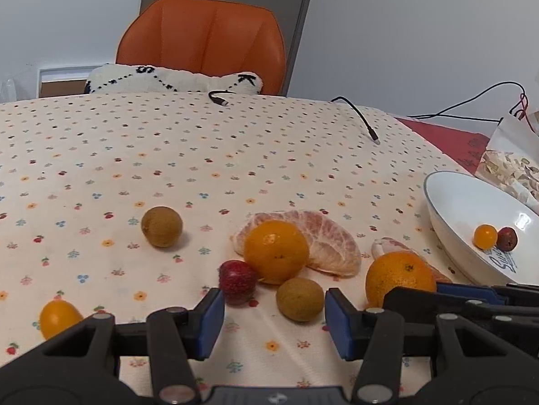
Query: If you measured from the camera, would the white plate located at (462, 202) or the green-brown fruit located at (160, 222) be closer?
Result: the green-brown fruit
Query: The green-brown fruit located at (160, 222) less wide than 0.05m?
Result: yes
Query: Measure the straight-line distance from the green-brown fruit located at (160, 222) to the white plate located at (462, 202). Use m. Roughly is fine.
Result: 0.32m
